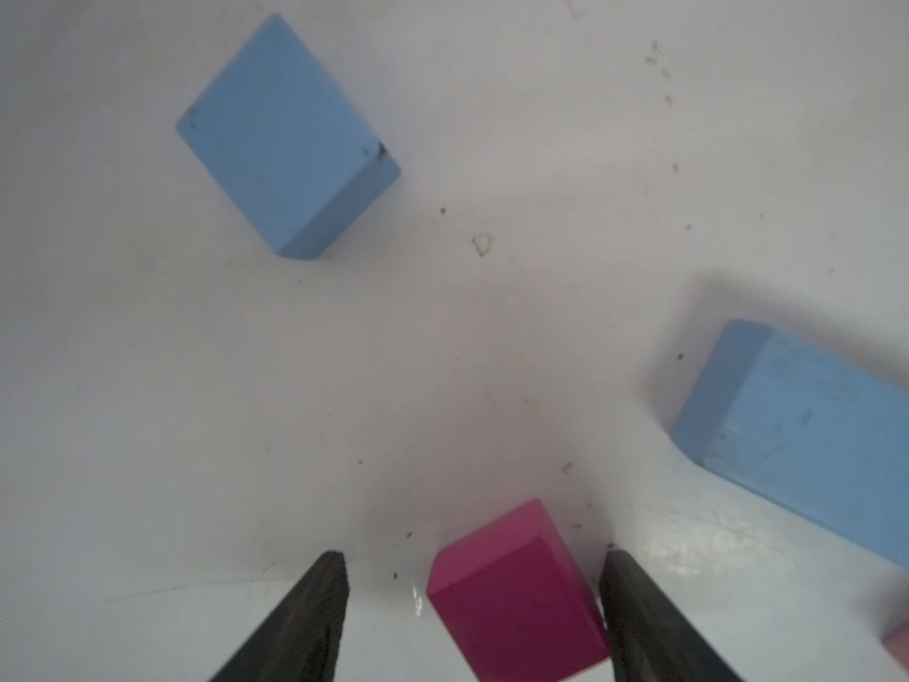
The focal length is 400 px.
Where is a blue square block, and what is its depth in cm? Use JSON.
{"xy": [287, 137], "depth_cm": 7.5}
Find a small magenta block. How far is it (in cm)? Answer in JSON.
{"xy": [513, 604], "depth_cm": 8.4}
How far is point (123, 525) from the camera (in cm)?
10.7
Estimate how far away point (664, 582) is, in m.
0.096
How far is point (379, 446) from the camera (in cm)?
9.8
